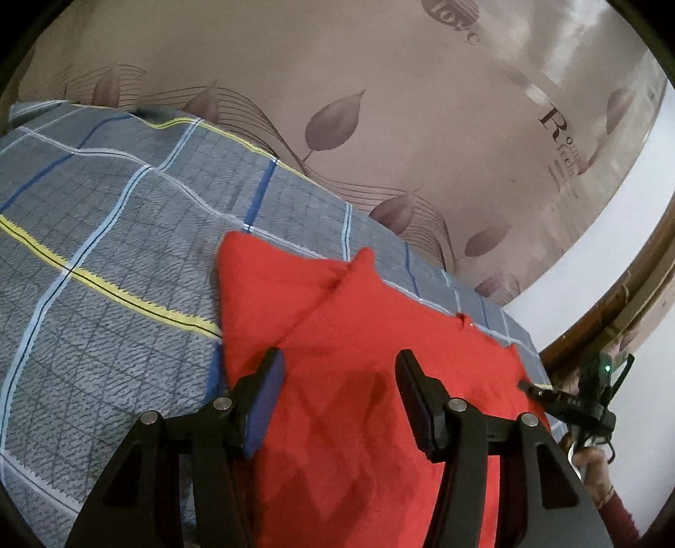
| beige leaf-print curtain pixel | x=380, y=84 |
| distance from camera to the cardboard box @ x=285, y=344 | Cardboard box not visible |
| pixel of the red knitted garment | x=380, y=329 |
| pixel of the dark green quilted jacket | Not in this picture |
